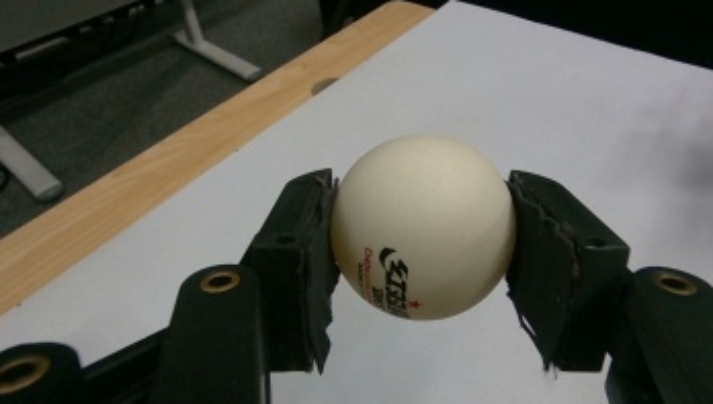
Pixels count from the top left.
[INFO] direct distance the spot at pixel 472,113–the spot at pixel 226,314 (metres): 0.4
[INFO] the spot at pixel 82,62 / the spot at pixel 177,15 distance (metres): 0.5
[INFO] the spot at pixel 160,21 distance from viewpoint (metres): 2.0
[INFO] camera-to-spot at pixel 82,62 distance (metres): 1.8
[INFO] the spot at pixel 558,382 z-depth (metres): 0.3
